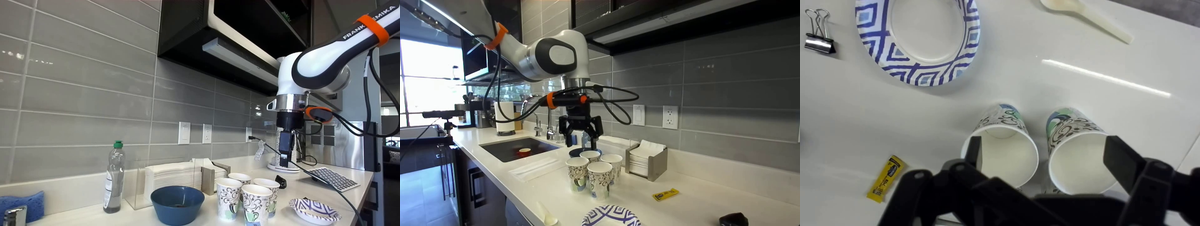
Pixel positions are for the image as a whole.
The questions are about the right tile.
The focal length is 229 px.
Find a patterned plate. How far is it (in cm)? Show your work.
Position in the image: (924, 73)
Opposite edges: (862, 43), (979, 43)
Apparent size = 979 - 862 = 117 px
Real size ~ 14.7 cm
Depth = focal length * real size / apparent size = 229 * 14.7 / 117 = 28.8 cm
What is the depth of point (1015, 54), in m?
0.323
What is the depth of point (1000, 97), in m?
0.350
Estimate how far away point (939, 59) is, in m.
0.325
